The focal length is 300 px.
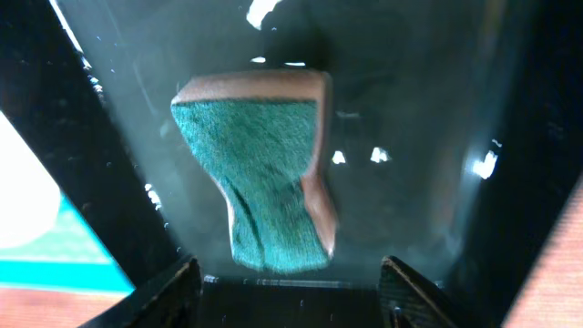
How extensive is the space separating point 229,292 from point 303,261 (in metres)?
0.082

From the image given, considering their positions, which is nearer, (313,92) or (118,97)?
(313,92)

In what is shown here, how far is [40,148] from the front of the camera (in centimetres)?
11.1

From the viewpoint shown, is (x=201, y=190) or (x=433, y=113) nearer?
(x=433, y=113)

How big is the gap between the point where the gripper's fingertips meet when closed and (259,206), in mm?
40

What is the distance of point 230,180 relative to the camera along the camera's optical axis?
0.122 meters

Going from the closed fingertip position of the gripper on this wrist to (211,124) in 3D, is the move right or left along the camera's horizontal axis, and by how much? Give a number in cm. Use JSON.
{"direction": "left", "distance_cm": 2.8}

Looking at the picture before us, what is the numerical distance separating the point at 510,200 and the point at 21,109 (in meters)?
0.190

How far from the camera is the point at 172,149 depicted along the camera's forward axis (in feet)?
0.482

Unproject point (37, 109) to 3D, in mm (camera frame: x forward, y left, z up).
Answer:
(109, 94, 20)

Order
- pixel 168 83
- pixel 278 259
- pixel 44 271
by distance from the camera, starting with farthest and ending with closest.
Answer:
pixel 44 271 > pixel 278 259 > pixel 168 83

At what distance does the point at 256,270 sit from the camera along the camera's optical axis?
198mm

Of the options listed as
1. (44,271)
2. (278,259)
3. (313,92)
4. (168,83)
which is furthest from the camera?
(44,271)

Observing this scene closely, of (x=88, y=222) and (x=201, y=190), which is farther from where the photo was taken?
(x=201, y=190)

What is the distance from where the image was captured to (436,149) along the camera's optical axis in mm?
129

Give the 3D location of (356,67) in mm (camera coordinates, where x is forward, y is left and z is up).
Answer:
(113, -26, 36)

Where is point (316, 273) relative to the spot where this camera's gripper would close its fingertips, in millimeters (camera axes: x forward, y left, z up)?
(98, -18, -38)

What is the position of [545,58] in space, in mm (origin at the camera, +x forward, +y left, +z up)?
(97, -85, 34)

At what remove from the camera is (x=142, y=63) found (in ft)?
0.400

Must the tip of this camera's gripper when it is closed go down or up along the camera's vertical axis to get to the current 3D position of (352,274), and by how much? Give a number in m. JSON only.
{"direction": "down", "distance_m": 0.037}

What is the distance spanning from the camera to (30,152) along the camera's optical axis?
0.358 feet

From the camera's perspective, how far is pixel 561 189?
3.75 inches

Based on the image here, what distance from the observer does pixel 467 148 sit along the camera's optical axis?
12.6cm

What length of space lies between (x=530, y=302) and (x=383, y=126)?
0.170 m

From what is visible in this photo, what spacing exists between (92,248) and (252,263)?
13.9 centimetres

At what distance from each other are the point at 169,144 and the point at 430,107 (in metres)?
0.119

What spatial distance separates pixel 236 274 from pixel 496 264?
0.152m
